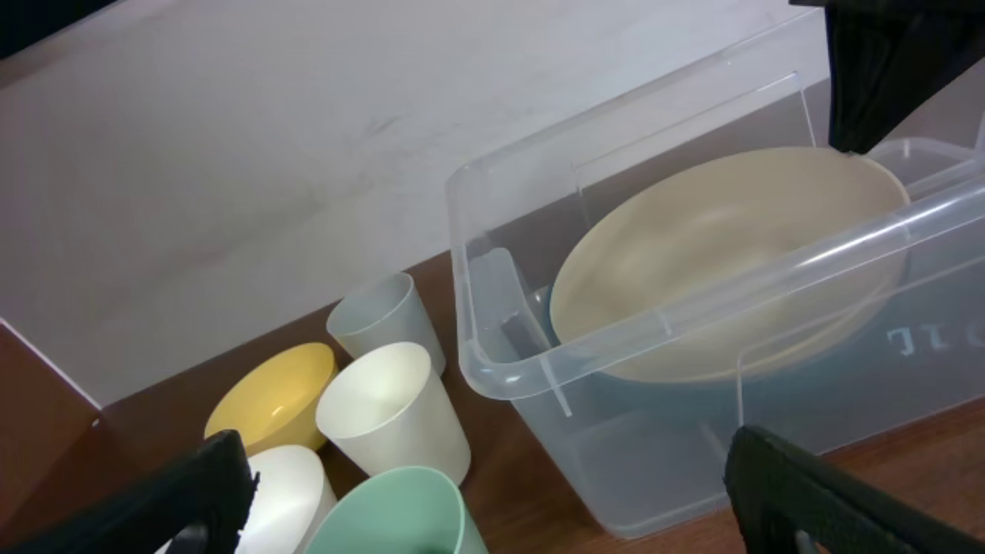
Estimate the position of the cup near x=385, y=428 with respect to the gripper's fingertips: three numbers x, y, z in cm, camera axes x forward, y right, z down. (16.6, -5.6, 4.5)
